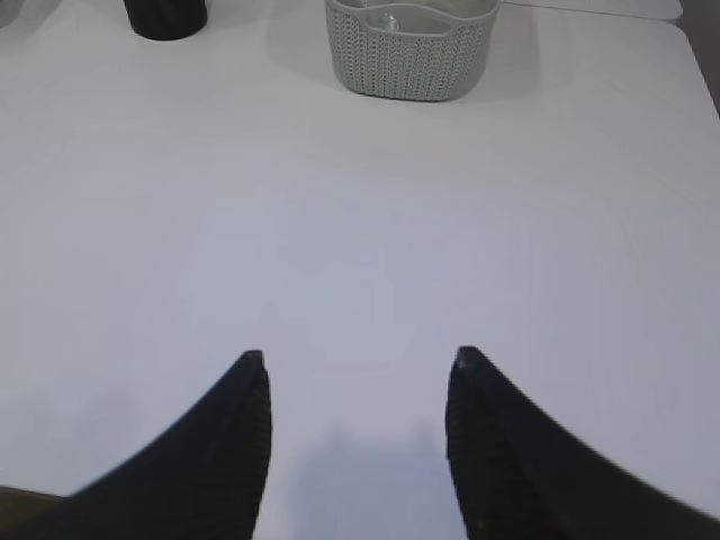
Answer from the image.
<question>How far into the scene is pixel column 560, row 476, counting from the camera? A rough figure will do.</question>
<answer>3 inches from the camera.</answer>
<question>Range to pixel column 102, row 86? A rough figure will do.</question>
<answer>Maybe 20 inches.</answer>
<question>From pixel column 253, row 393, how far is pixel column 102, row 86? A rough figure will do.</question>
<answer>20 inches</answer>
<question>In this picture, how far from the camera is pixel column 390, row 134? A rough figure will do.</question>
<answer>Depth: 19 inches.</answer>
<question>which is deeper pixel column 484, row 135 or pixel column 253, row 393</question>
<answer>Pixel column 484, row 135, by depth.</answer>
<question>What's the distance to pixel column 514, row 181 from the camera position? A rough figure will do.</question>
<answer>Around 18 inches.</answer>
<question>Tell me the distance from the camera to pixel column 442, row 309. A rough figure will do.</question>
<answer>Approximately 15 inches.</answer>
